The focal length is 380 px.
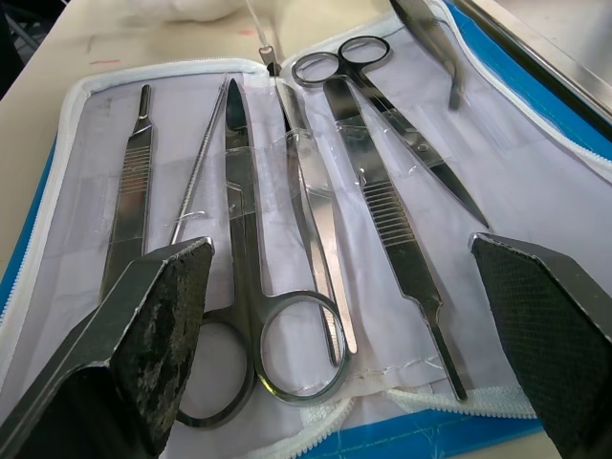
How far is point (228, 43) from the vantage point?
17.8 centimetres

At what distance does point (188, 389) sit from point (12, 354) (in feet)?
0.139

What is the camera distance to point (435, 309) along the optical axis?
83 mm

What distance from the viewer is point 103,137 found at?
0.430 feet

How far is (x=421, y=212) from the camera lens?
0.334 ft

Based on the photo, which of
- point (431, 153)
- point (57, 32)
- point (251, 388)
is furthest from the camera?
point (57, 32)

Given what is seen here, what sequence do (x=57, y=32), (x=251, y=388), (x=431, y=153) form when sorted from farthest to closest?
(x=57, y=32)
(x=431, y=153)
(x=251, y=388)

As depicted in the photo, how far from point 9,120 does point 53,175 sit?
5.5 centimetres

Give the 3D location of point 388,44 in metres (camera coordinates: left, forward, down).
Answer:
(-0.033, 0.151, -0.074)

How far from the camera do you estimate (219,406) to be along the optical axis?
78 millimetres

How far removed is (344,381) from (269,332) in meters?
0.022

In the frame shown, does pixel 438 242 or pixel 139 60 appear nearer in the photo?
pixel 438 242

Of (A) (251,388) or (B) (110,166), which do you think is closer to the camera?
(A) (251,388)

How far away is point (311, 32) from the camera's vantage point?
0.180 meters

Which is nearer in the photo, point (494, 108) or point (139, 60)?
point (494, 108)

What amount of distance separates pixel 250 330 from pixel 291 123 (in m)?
0.074

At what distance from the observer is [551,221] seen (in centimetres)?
9.6

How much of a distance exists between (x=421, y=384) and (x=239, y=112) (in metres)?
0.105

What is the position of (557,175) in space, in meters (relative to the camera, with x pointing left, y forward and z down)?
(-0.070, 0.103, -0.014)

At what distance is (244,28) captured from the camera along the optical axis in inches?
7.34

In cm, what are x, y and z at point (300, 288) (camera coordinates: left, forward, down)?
(0.1, 9.3, 1.5)

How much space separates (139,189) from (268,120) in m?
0.049

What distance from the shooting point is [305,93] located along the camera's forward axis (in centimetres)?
14.0
